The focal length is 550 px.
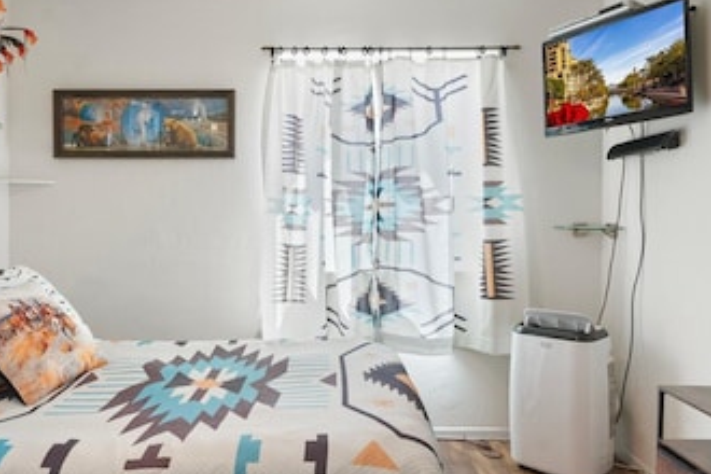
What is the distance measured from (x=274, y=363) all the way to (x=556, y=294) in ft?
6.13

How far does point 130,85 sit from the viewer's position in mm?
3018

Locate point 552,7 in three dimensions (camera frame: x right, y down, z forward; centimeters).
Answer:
(111, -132, 320)

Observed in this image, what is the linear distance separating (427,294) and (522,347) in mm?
578

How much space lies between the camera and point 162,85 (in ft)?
9.97

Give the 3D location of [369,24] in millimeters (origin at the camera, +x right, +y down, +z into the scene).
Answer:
(67, -1219, 3117)

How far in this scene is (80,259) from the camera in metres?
3.05

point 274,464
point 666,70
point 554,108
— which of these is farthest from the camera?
point 554,108

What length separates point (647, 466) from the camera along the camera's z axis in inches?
112

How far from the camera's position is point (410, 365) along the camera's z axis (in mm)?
3210

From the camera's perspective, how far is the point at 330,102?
3.07 metres

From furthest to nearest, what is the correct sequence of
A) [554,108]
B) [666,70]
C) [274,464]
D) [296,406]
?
[554,108]
[666,70]
[296,406]
[274,464]

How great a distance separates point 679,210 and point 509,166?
878 mm

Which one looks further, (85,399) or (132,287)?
(132,287)

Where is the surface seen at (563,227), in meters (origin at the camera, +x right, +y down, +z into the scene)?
(1.16, -0.06, 3.17)

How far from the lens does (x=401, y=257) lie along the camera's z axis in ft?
10.2

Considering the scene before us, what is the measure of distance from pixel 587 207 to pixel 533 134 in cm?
52

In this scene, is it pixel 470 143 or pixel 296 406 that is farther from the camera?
pixel 470 143

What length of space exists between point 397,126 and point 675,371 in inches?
71.0

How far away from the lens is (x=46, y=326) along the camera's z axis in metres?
1.83

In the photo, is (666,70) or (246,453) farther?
(666,70)

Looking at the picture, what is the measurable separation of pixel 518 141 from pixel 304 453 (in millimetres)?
2393

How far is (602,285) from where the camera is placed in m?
3.21
